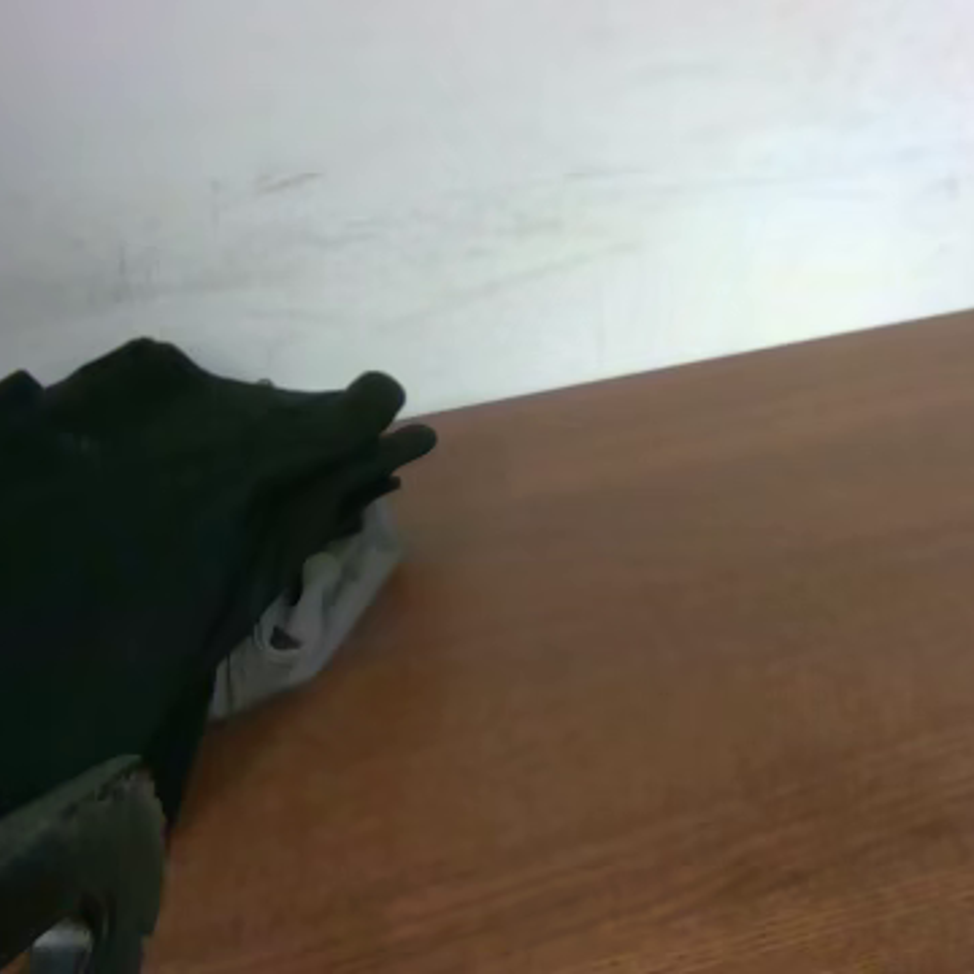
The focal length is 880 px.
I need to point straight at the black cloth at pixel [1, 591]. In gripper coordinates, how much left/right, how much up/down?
left 22.7 cm, then down 11.0 cm
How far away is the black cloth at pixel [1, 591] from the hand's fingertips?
32.9 cm
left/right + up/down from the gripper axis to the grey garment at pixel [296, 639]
left 12.5 cm, then down 14.6 cm
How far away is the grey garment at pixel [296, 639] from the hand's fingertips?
30.1 cm
